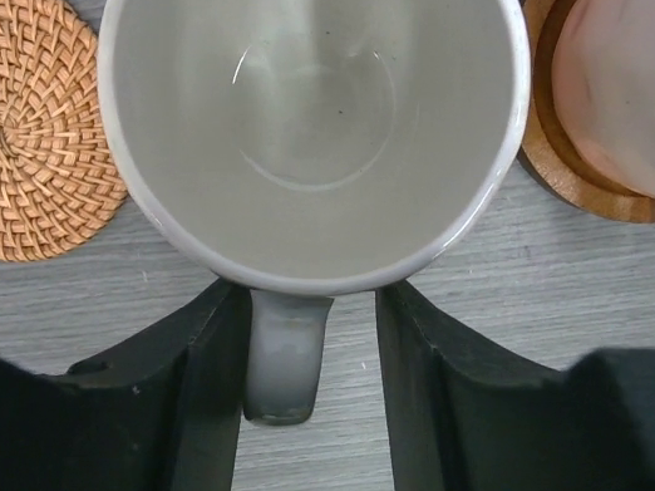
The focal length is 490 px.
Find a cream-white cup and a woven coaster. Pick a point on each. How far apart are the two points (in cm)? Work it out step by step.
Cream-white cup: pixel (315, 91), depth ≈ 16.1 cm
Woven coaster: pixel (6, 116), depth ≈ 17.3 cm
Gap in the image plane ≈ 11.0 cm
Depth gap = 17.3 - 16.1 = 1.2 cm
Straight-line distance = sqrt(gap in the image plane^2 + depth gap^2) = sqrt(11.0^2 + 1.2^2) = 11.1 cm
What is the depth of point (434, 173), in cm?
11.6
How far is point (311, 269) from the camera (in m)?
0.10
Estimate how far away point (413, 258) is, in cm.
9.3
